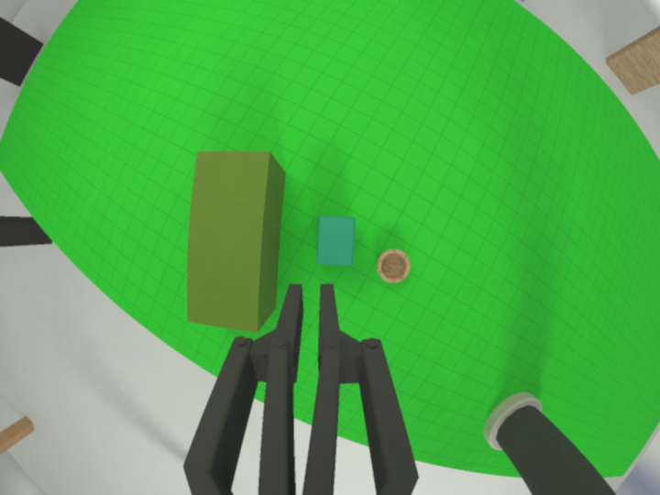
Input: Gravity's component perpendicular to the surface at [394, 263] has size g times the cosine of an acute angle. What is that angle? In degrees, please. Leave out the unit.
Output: 0
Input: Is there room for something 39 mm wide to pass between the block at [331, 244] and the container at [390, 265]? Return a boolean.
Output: false
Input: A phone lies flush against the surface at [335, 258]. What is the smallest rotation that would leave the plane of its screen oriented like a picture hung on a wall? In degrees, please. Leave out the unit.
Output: 88
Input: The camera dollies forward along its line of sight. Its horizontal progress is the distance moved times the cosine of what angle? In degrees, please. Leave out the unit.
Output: 87
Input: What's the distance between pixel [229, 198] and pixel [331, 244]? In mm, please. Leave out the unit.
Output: 88
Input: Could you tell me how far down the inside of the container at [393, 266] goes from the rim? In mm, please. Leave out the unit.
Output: 10
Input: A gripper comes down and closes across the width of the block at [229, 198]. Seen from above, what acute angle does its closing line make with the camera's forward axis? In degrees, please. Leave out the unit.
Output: 85
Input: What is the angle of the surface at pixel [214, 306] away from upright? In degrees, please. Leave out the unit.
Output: 90
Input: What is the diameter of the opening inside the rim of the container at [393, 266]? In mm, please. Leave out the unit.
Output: 25
